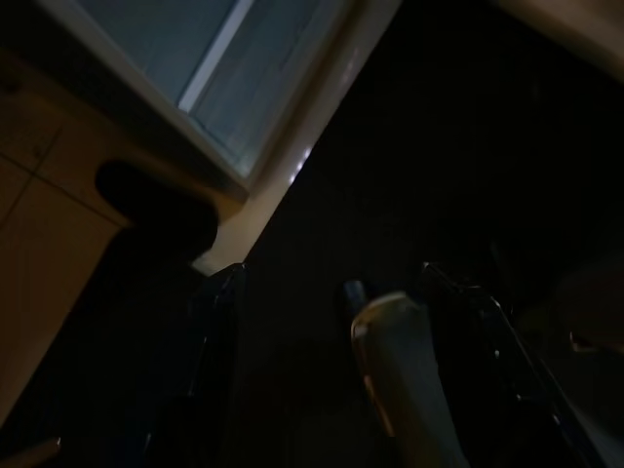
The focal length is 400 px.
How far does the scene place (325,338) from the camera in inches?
26.20

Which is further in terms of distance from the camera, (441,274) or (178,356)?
(441,274)

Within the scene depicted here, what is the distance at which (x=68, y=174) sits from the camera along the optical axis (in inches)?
27.53

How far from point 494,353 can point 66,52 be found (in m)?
0.258

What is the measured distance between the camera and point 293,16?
1.829 ft

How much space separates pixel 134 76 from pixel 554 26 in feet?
2.220

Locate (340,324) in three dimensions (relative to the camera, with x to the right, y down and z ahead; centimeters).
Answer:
(4.2, 15.1, 66.9)

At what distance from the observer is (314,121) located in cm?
71.1

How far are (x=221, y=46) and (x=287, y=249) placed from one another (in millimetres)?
365

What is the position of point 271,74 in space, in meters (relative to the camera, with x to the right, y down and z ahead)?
(-0.065, -0.233, 0.581)

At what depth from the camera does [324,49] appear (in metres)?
0.674

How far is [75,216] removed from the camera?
2.267ft

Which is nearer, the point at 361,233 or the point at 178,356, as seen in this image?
the point at 178,356

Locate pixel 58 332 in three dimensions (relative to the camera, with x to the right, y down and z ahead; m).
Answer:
(-0.440, 0.169, 0.678)

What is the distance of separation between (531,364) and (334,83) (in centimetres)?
71.2

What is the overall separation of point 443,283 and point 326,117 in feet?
2.142

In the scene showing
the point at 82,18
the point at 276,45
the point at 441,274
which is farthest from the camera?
the point at 276,45

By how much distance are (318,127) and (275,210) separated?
167 millimetres

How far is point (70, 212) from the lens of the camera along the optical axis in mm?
692

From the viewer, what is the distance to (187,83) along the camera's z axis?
0.381 metres

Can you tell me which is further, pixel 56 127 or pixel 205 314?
pixel 56 127

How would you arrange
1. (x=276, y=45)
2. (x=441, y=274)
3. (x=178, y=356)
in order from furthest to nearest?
(x=276, y=45)
(x=441, y=274)
(x=178, y=356)

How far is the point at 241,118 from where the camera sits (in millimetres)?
582
